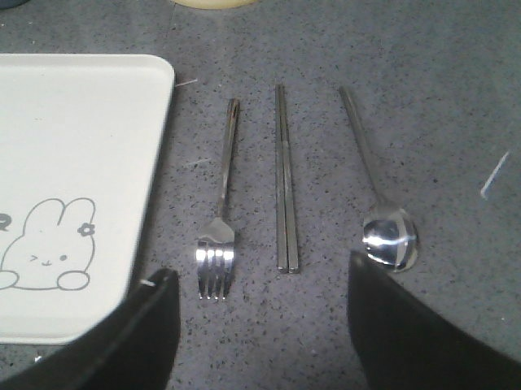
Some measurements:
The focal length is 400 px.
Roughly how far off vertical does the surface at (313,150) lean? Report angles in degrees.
90
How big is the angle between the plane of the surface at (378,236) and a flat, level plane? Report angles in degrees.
3
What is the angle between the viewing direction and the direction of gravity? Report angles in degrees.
36
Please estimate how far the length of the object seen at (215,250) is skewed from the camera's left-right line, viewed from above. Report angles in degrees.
89
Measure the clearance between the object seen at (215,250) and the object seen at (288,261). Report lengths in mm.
29
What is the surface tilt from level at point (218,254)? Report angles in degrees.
3
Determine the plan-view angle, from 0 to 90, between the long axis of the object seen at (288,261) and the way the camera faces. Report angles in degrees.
2
